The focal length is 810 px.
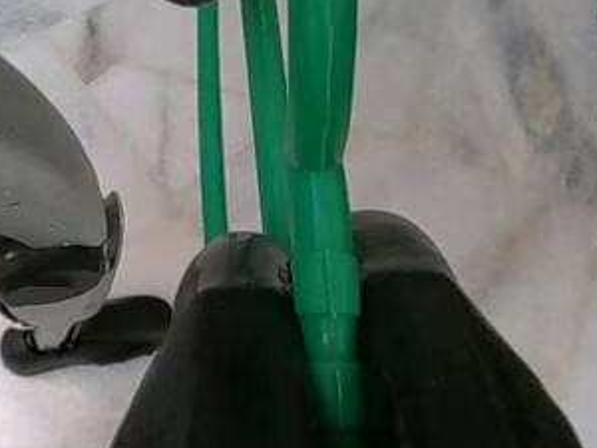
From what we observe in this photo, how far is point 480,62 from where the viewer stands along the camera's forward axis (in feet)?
3.38

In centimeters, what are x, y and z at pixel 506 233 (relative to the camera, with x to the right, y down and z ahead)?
(23.5, 1.3, 93.6)

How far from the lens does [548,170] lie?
97.1cm

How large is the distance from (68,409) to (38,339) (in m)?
0.09

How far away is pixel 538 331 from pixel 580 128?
0.26m

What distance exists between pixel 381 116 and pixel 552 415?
94.5cm

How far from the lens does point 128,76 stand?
0.99 metres

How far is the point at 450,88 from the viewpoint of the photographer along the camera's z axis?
3.329ft

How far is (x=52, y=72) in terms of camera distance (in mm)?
986

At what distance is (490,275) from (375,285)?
0.87 meters

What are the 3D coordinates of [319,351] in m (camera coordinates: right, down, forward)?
(0.002, 0.011, 0.066)

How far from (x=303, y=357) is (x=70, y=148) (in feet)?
1.24

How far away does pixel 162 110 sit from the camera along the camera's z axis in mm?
970

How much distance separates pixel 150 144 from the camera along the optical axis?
950mm

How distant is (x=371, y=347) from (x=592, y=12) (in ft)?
3.60

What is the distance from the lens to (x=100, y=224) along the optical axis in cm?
47.7

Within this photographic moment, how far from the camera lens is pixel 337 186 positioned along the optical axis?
0.07 m

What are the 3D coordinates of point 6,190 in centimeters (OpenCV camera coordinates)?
(-13.8, -1.6, 37.6)
